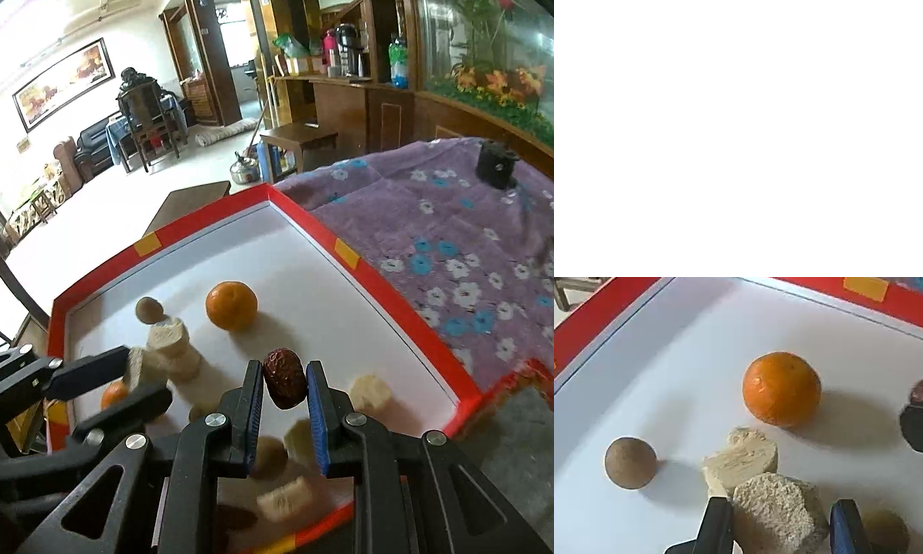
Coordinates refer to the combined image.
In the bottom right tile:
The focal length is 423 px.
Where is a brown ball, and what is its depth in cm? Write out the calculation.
Pixel: (630, 462)
Endpoints: (610, 443), (650, 482)
Span in the image = sqrt((650 - 610)**2 + (482 - 443)**2) = 56 px
Physical span ~ 2.2 cm
Distance from the camera = focal length * physical span / span in the image = 423 * 2.2 / 56 = 16.6 cm
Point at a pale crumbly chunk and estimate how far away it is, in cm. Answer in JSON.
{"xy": [779, 518], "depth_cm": 11.6}
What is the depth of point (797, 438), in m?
0.186
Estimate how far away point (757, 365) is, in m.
0.174
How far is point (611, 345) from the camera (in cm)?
22.0
